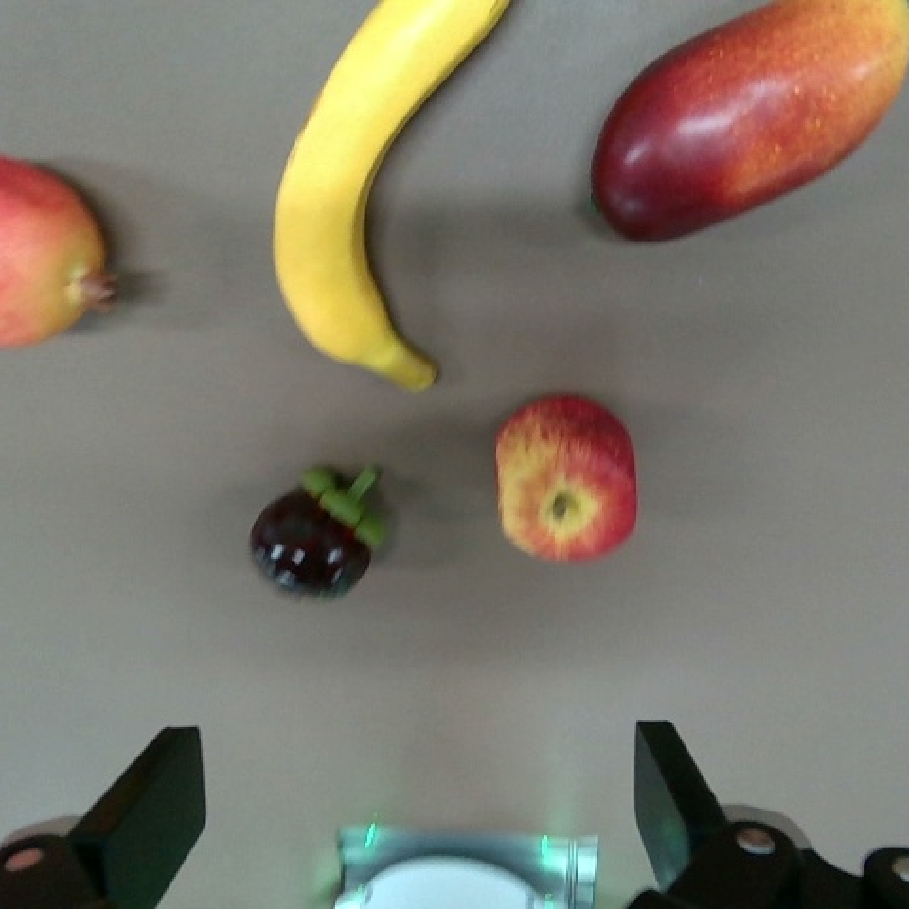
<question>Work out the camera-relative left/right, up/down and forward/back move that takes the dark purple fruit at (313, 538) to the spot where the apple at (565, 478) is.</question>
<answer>right: 11.8 centimetres, then up: 3.1 centimetres, then back: 4.3 centimetres</answer>
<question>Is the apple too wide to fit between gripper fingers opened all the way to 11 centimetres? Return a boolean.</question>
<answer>false</answer>
